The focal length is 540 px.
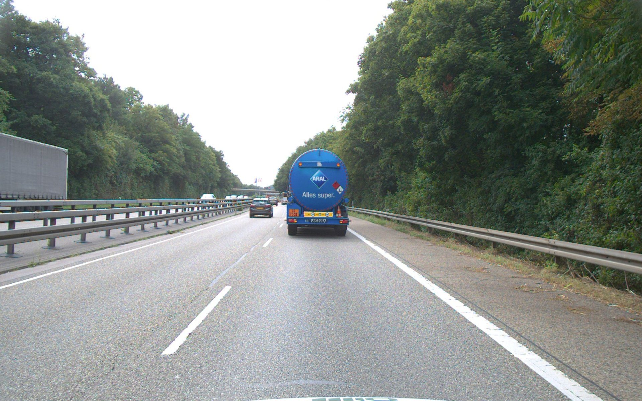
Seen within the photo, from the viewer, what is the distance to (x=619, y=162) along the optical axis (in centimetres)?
1384

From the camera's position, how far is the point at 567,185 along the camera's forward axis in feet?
54.1

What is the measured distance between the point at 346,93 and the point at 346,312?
4305 cm

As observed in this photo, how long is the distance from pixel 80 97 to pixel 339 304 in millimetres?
47280

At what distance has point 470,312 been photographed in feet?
24.7

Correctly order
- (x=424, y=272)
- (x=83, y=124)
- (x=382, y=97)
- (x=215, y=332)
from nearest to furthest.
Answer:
(x=215, y=332), (x=424, y=272), (x=382, y=97), (x=83, y=124)

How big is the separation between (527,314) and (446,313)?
110 centimetres

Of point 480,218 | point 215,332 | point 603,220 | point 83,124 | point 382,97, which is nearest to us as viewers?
point 215,332

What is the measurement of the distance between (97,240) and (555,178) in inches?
606

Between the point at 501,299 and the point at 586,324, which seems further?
the point at 501,299

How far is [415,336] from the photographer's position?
6.08m

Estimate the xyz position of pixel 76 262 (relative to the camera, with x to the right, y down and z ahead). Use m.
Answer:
(-5.77, 1.43, 12.45)

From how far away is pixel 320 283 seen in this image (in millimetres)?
9906

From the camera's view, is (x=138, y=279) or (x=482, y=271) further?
(x=482, y=271)

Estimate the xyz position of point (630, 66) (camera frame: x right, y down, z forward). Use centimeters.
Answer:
(537, -219, 952)

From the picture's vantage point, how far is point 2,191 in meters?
25.9

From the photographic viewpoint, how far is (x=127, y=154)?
7241 cm

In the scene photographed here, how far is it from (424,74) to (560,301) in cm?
1490

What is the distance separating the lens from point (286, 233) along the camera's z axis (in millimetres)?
24129

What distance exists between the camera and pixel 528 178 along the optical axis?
65.0ft

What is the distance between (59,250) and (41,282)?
479cm

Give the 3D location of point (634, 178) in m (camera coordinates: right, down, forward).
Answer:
(7.19, -0.41, 12.60)
